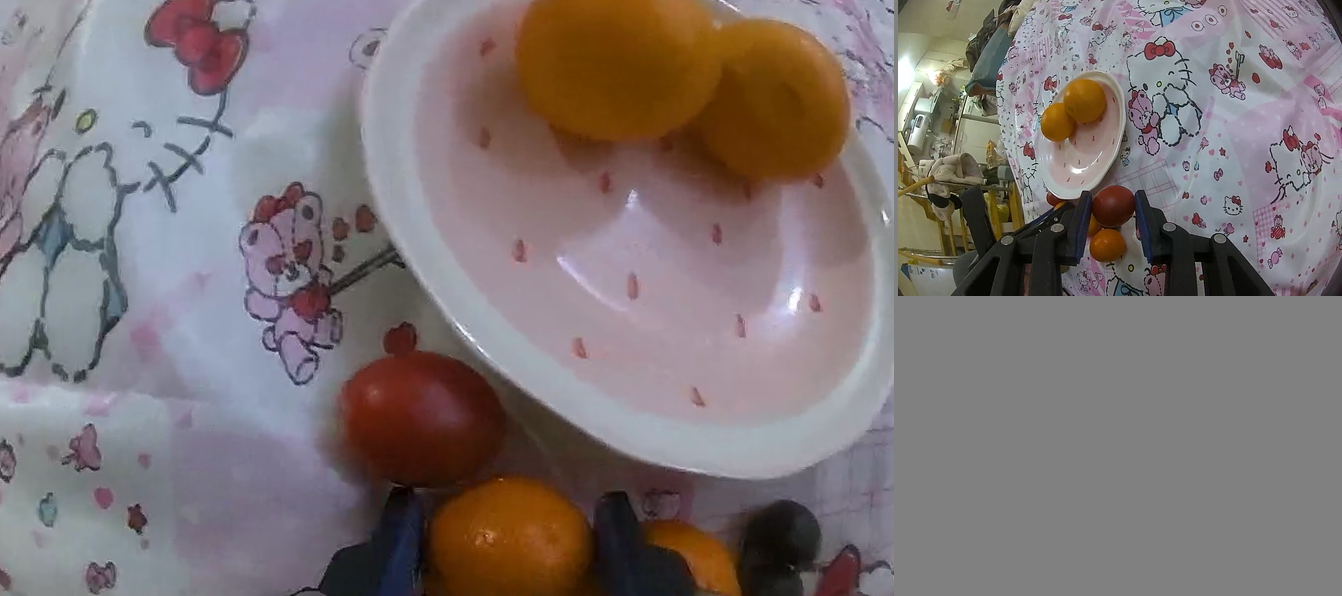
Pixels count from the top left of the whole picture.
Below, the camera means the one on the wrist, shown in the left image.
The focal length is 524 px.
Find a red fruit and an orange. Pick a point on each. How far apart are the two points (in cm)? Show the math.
Red fruit: at (422, 418), depth ≈ 11.2 cm
Orange: at (511, 549), depth ≈ 10.2 cm
Offset across the image ≈ 3.2 cm
Depth offset = 11.2 − 10.2 = 1.0 cm
Straight-line distance = √(offset across the image² + depth offset²) = √(3.2² + 1.0²) = 3.4 cm
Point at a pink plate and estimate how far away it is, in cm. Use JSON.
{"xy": [681, 445], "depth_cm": 11.9}
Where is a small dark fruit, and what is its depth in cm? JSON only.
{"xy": [777, 549], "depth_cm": 13.7}
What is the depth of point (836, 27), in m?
0.206
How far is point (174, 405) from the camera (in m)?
0.105
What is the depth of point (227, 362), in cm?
11.5
